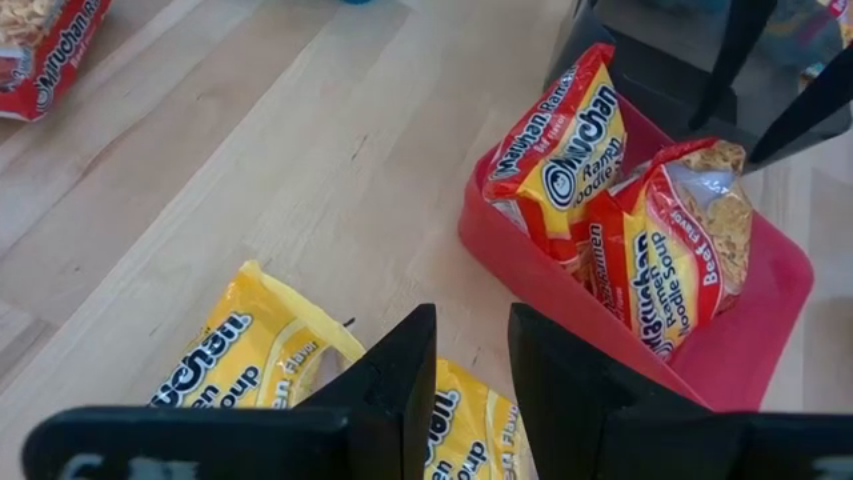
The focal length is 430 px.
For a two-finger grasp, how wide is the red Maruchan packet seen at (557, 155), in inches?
About 2.4 inches
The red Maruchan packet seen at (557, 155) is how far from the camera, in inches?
About 8.6 inches
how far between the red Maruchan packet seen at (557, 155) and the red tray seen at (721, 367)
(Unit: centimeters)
About 15.5 centimeters
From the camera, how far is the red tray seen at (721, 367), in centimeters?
About 24.3 centimeters
